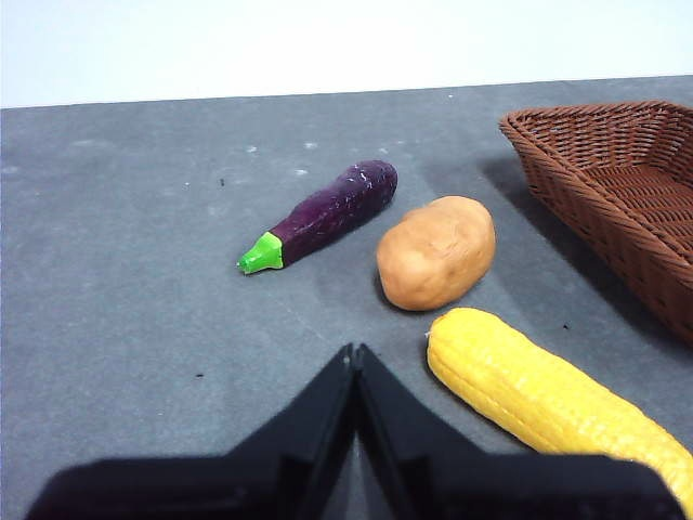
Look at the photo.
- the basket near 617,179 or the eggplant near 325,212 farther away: the basket
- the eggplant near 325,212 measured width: 3.9 centimeters
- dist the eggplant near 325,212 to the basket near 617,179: 28.4 centimeters
